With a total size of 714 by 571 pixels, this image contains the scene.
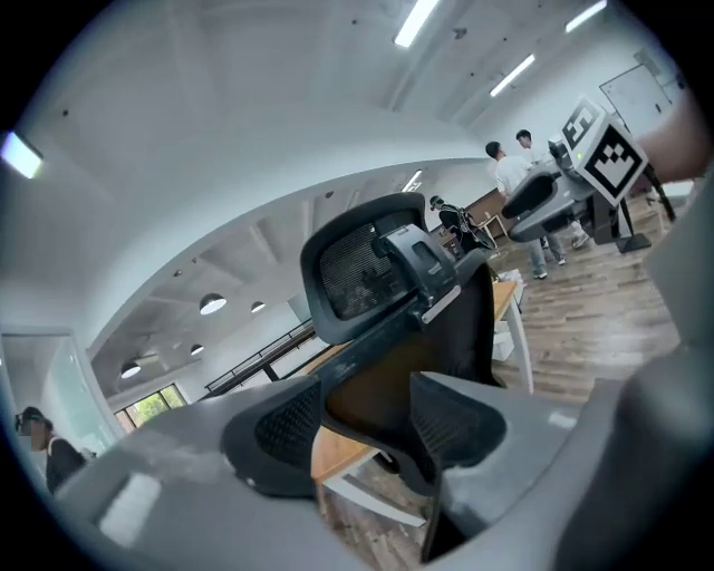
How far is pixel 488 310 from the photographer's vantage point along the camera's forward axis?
0.40 m

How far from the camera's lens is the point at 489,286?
0.38m
